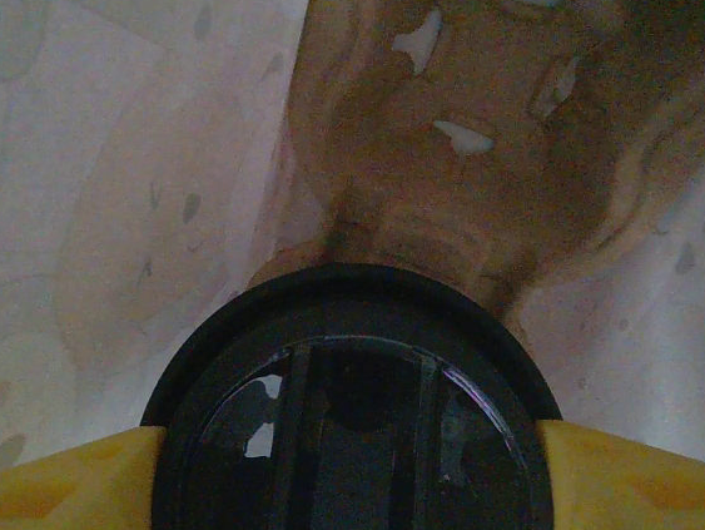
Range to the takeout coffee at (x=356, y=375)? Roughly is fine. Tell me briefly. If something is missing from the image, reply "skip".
Maybe 8 centimetres.
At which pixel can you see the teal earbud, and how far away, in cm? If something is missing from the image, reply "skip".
skip
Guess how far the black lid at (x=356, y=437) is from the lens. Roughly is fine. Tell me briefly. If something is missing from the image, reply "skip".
Roughly 8 centimetres.
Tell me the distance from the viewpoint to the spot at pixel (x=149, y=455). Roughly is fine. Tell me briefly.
8 centimetres from the camera.
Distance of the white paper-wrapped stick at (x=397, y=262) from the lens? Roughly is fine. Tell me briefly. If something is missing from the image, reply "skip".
skip
